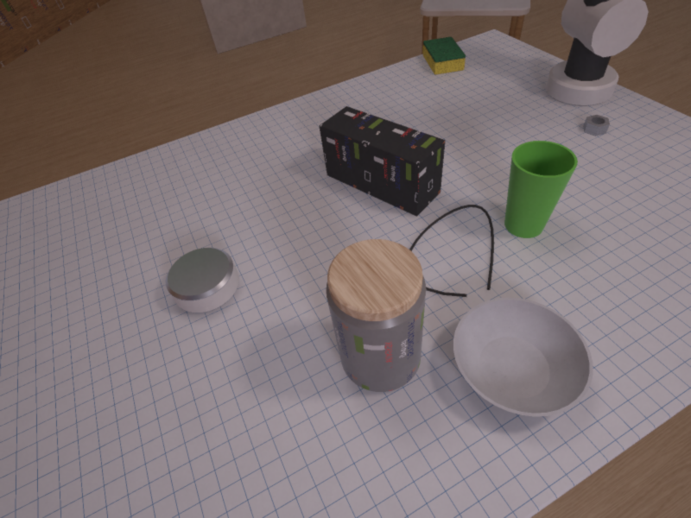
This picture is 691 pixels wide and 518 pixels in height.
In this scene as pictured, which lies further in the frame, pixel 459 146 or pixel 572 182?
pixel 459 146

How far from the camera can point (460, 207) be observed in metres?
0.598

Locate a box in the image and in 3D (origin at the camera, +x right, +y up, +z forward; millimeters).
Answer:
[383,159], at (52, 134, 567)

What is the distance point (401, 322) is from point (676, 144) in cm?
59.8

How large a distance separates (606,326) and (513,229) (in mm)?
159

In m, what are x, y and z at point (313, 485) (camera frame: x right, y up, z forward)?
(-0.029, -0.206, 0.385)

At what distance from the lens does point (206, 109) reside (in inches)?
91.94

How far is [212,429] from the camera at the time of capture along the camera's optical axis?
428 mm

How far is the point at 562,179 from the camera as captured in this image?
47.0cm

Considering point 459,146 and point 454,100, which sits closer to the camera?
point 459,146

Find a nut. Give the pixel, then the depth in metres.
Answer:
(596, 125), 0.670 metres

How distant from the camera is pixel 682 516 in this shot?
929mm

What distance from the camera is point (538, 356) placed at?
441 millimetres

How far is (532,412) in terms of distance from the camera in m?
0.382

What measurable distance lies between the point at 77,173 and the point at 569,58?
84.25 inches

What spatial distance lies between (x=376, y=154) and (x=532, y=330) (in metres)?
0.294

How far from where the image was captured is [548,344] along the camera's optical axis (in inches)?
17.37

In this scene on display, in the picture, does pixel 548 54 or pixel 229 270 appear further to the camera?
pixel 548 54

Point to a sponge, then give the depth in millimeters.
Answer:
[443, 55], 848 millimeters

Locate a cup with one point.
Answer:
(535, 189)

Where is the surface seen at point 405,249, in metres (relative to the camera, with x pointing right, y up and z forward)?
(0.052, 0.008, 0.366)
